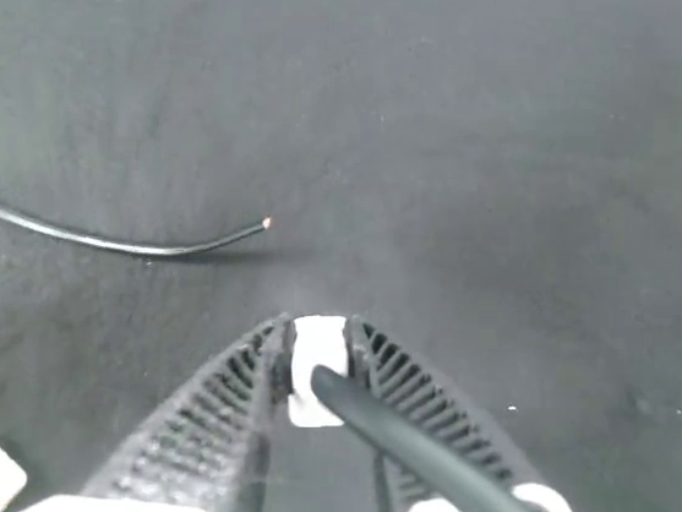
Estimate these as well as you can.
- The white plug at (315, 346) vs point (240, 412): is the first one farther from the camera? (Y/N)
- Y
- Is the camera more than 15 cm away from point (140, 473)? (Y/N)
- N
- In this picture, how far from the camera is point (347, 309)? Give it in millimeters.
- 218 mm
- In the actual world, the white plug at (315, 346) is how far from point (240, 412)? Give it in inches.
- 1 in
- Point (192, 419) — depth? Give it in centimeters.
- 9 cm
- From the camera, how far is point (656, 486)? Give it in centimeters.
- 20 cm
